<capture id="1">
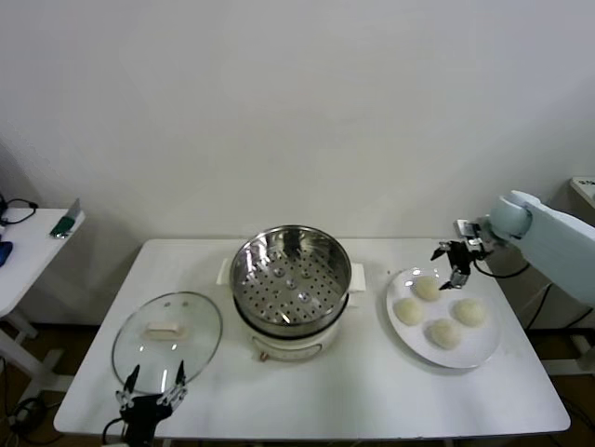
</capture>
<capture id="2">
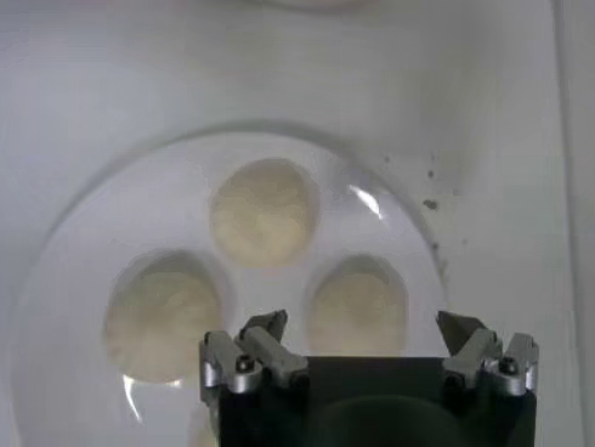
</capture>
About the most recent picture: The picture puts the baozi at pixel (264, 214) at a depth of 326 mm.
